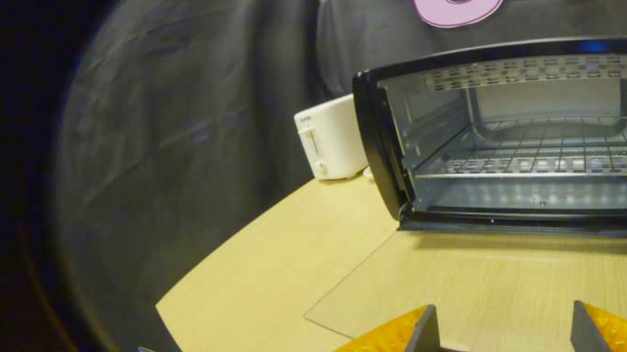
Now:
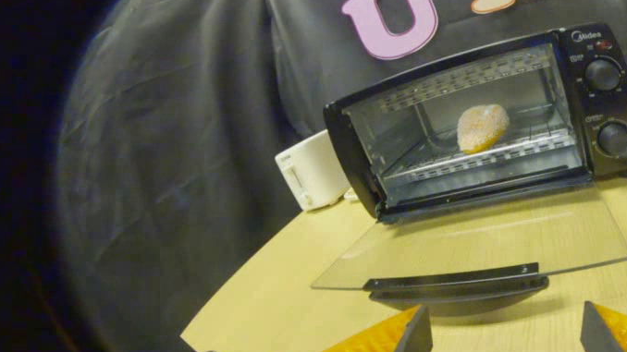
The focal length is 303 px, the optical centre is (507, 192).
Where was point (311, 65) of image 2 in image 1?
[355, 21]
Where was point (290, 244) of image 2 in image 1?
[296, 216]
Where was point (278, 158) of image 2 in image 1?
[298, 118]
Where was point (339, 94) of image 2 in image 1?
[380, 59]
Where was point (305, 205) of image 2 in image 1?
[319, 173]
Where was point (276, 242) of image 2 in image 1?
[280, 209]
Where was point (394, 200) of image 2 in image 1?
[423, 202]
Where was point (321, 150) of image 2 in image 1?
[345, 117]
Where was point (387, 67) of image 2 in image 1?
[437, 35]
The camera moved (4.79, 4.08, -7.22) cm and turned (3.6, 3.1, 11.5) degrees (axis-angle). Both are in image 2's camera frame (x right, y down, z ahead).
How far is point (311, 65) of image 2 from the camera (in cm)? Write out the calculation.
Match in image 1: (355, 21)
Lens distortion: too large to triangulate
Depth by eye ≈ 74.3 cm
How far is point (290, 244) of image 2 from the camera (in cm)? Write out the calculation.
Match in image 1: (296, 216)
Lens distortion: too large to triangulate
Depth by eye ≈ 43.8 cm
